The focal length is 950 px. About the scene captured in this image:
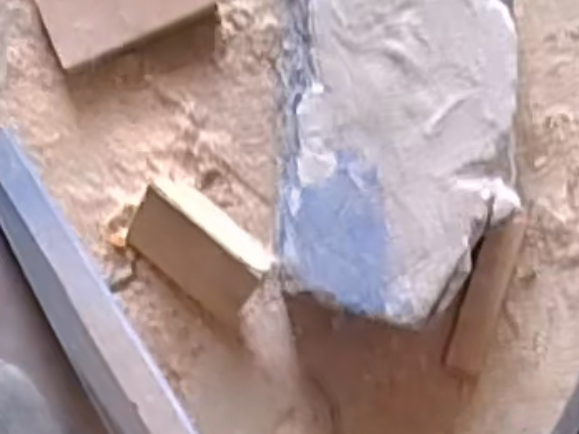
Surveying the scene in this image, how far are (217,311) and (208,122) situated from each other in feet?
0.366

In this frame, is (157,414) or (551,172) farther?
(551,172)

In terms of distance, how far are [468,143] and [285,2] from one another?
0.439 feet

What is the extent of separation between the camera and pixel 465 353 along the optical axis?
21.98 inches

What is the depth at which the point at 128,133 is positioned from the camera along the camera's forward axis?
1.829ft

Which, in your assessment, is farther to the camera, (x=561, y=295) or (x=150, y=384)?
(x=561, y=295)

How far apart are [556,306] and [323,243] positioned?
0.158 m

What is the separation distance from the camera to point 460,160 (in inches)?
19.17

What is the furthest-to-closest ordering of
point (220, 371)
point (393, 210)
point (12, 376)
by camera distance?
point (220, 371)
point (393, 210)
point (12, 376)

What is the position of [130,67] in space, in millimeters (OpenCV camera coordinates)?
(-94, -89, 555)

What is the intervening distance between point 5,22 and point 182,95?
11.7 cm

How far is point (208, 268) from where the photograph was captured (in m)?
0.548

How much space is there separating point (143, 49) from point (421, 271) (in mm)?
208

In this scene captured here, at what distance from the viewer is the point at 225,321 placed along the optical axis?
1.817 ft

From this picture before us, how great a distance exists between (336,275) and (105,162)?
16.4cm

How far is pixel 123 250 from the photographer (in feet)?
1.808

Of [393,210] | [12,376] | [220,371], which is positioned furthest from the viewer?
[220,371]

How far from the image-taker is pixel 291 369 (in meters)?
0.558

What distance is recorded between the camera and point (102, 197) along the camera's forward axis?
1.813 feet

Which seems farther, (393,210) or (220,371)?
(220,371)

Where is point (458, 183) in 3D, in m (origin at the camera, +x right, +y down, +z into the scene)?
(0.083, -0.016, 0.487)

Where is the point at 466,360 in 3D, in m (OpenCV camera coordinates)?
(0.100, 0.082, 0.558)

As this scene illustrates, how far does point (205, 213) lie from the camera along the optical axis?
504 mm
